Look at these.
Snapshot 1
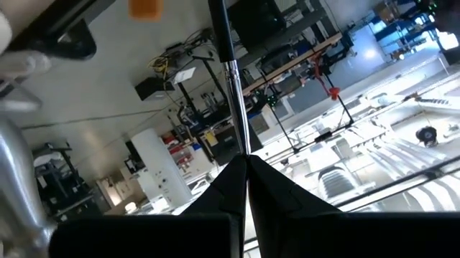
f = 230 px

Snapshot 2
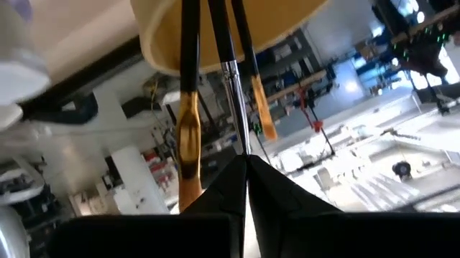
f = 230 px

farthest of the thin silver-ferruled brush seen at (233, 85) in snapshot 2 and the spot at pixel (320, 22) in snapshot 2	spot at pixel (320, 22) in snapshot 2
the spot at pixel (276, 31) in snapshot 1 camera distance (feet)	7.8
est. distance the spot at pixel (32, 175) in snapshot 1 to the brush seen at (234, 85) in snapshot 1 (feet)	0.7
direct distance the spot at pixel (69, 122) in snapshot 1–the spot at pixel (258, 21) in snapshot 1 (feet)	8.7
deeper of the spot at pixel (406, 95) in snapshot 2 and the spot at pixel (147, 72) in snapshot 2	spot at pixel (406, 95) in snapshot 2
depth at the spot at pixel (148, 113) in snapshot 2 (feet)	10.7
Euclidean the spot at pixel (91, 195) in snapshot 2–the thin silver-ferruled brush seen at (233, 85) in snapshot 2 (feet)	22.3
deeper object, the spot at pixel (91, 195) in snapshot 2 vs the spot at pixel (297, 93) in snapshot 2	spot at pixel (91, 195) in snapshot 2
